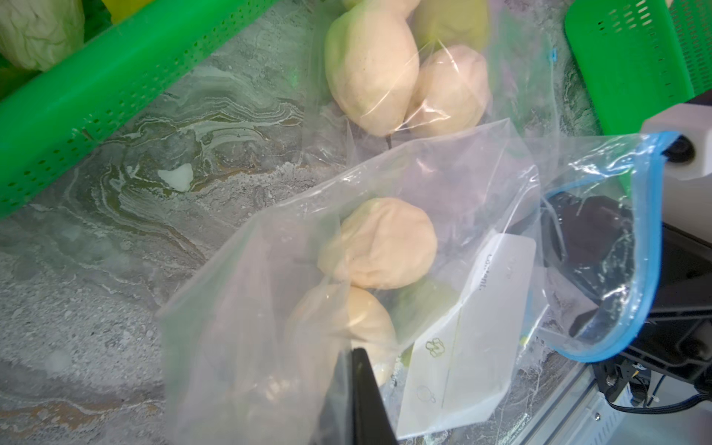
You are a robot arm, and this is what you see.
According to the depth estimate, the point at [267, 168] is 203 millimeters from the camera.
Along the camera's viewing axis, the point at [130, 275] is 168 millimeters out.
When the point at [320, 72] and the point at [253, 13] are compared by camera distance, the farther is the point at [320, 72].
